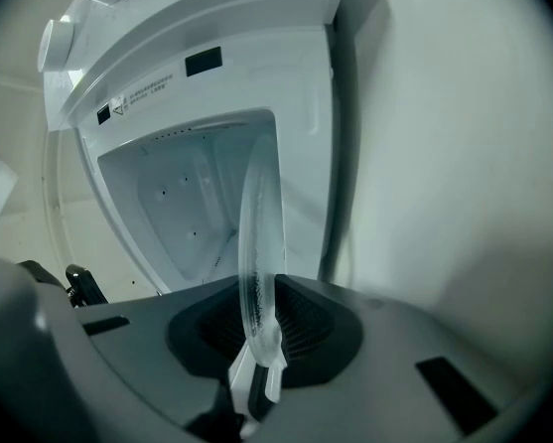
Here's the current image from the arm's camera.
### What distance separates the point at 147,193 from the camera? A rough figure will do.
About 6 inches

### how far is it the point at 276,104 to the point at 171,230
A rough figure will do.
About 10 inches

### How far away does the point at 370,102 sit from the point where this was shot? A rough figure will do.
About 2 inches

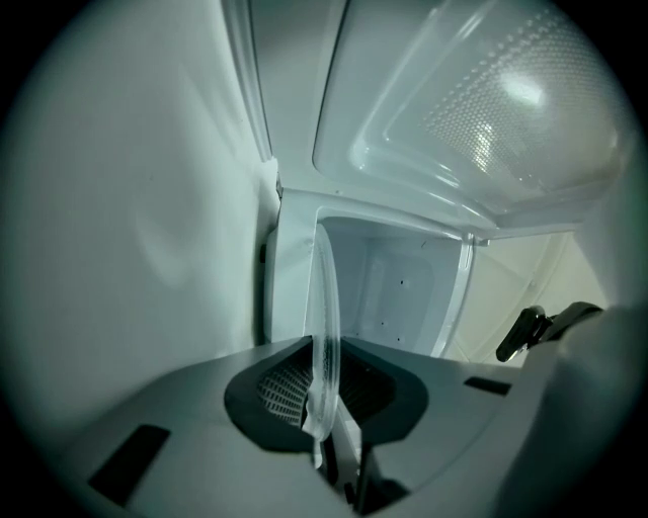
### What distance separates the point at 233,188 from the camera? A rough figure will do.
About 3 inches

### how far is it the point at 317,181 to the point at 455,335
A rough figure will do.
About 10 inches

### How far away does the point at 346,281 sit from the point where this was shot? A rough figure will do.
About 15 inches

